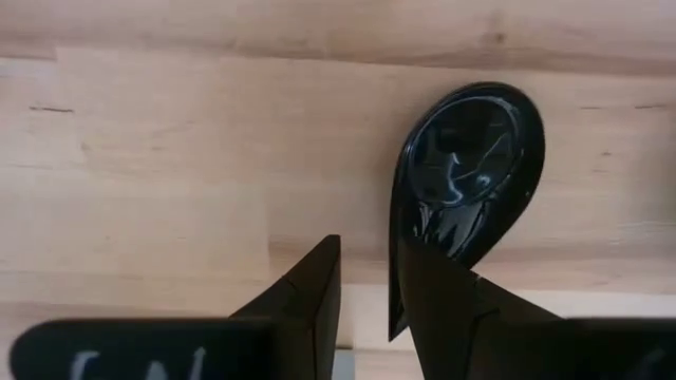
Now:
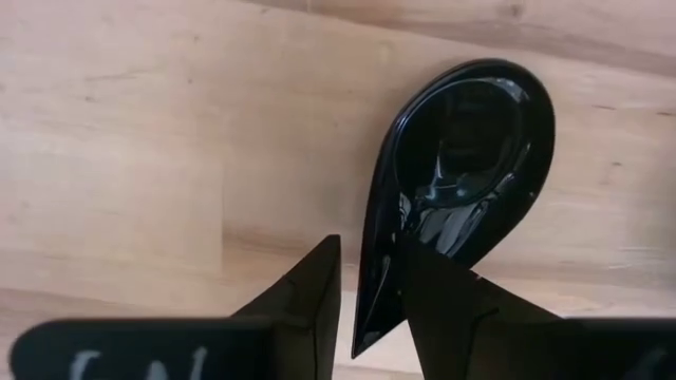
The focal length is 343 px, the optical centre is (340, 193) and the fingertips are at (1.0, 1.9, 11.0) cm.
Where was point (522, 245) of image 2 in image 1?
[528, 232]
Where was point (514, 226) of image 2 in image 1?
[515, 220]
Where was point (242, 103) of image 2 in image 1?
[276, 139]
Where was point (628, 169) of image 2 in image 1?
[617, 157]
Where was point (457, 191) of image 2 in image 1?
[465, 192]
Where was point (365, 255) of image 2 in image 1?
[391, 252]
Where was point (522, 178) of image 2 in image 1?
[518, 179]
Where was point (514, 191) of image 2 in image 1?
[513, 190]
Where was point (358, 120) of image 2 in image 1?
[374, 142]
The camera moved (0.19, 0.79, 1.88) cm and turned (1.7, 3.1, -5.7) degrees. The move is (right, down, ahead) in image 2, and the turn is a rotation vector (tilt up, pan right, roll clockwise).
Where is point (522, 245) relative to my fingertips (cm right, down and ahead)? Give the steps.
Match in image 1: (528, 232)
Lens distortion: small
Corrected for the turn = (528, 232) rotated by (-1.7, -3.1, 5.7) degrees = (500, 258)
Disparity in x = 500 − 522 = -22 px
Pixels from centre = 500 − 340 = 160 px
Depth = (focal length × move right − pixels from centre × move ahead) ÷ disparity = (343 × 0.19 − 160 × 1.88) ÷ (-22) = (65.17 − 300.8) ÷ (-22) = -235.63 ÷ (-22) = 10.7 cm
Right of the camera = (x − centre x) × depth ÷ focal length = (522 − 340) × 10.7 ÷ 343 = 5.7 cm
Down from the camera = (y − centre y) × depth ÷ focal length = (245 − 193) × 10.7 ÷ 343 = 1.6 cm
From the fingertips = (right, down, depth) − fingertips = (5.7, 1.6, 10.7) − (1.0, 1.9, 11.0) = (4.7, -0.3, -0.3) cm
If I closed now, would that point be between the fingertips? maybe
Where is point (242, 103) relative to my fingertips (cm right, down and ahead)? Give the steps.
Match in image 1: (276, 139)
Lens distortion: small
Corrected for the turn = (276, 139) rotated by (-1.7, -3.1, 5.7) degrees = (262, 142)
Disparity in y = 142 − 103 = 39 px
Pixels from centre = 142 − 193 = -51 px
Depth = (focal length × move down − pixels from centre × move ahead) ÷ disparity = (343 × 0.79 − (-51) × 1.88) ÷ 39 = (270.97 − (-95.88)) ÷ 39 = 366.85 ÷ 39 = 9.4 cm
Right of the camera = (x − centre x) × depth ÷ focal length = (242 − 340) × 9.4 ÷ 343 = -2.7 cm
Down from the camera = (y − centre y) × depth ÷ focal length = (103 − 193) × 9.4 ÷ 343 = -2.5 cm
From the fingertips = (right, down, depth) − fingertips = (-2.7, -2.5, 9.4) − (1.0, 1.9, 11.0) = (-3.7, -4.4, -1.6) cm
If I closed now, would that point be between the fingertips? no
